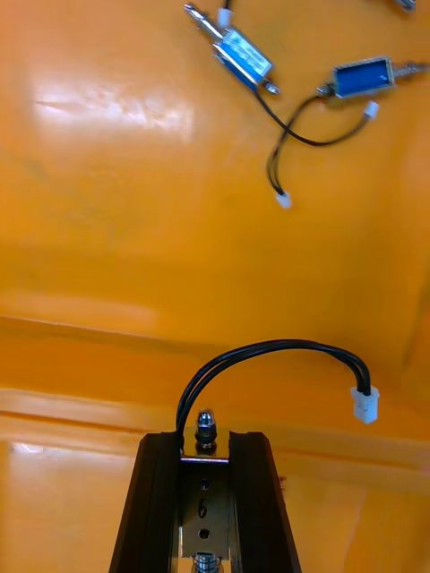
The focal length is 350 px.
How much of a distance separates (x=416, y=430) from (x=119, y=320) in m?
0.181

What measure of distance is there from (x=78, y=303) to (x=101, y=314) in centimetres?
1.7

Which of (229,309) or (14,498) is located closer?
(229,309)

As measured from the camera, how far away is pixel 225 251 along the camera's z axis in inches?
8.57

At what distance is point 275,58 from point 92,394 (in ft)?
0.661

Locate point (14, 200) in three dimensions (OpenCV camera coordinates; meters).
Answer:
(-0.116, -0.047, 0.212)

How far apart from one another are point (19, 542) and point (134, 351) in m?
0.212

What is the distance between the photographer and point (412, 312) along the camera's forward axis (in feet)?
0.737

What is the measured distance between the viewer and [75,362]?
0.662 feet

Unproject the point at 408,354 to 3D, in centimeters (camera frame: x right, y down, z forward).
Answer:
(13.4, 5.1, 23.1)

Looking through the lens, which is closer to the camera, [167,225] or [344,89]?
[344,89]

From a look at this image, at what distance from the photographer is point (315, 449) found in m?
0.178

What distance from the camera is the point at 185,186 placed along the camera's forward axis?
20.8 cm

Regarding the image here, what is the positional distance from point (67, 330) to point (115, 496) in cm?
14.2

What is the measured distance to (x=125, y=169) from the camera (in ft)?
0.676

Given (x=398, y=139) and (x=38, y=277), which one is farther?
(x=38, y=277)

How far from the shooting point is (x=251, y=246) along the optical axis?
21.6 cm

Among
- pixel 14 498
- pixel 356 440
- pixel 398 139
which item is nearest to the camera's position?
pixel 356 440

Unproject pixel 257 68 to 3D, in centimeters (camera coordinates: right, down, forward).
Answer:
(2.6, -10.6, 17.7)

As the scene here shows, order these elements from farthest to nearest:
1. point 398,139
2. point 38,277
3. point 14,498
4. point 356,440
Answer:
point 14,498, point 38,277, point 398,139, point 356,440

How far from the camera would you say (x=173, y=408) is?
174 mm

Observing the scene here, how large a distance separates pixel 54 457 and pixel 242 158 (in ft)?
0.825

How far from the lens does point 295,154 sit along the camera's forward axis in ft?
0.660
